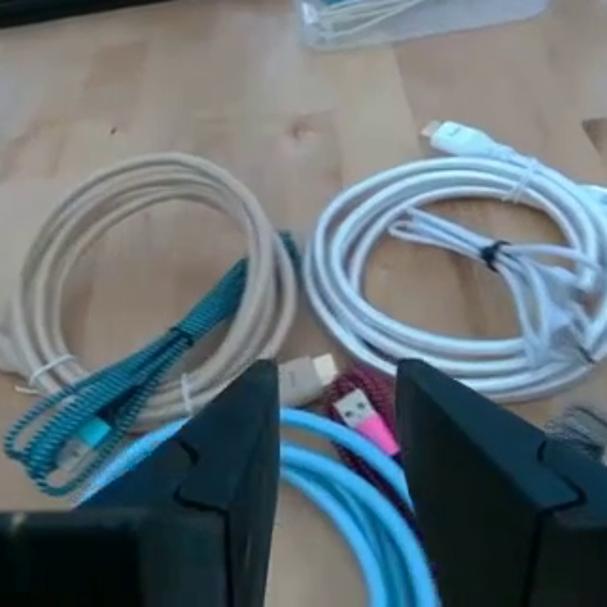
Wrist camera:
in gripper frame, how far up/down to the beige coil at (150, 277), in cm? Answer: down 5.9 cm
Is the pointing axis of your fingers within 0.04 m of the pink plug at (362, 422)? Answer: no
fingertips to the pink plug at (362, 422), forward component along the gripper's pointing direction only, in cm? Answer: 10.5 cm
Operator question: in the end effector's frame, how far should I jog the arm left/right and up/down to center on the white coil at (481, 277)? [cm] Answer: right 8.7 cm; down 4.6 cm
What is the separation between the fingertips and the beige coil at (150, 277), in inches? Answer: 9.2 in
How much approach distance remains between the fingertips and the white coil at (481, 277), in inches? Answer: 7.0 in
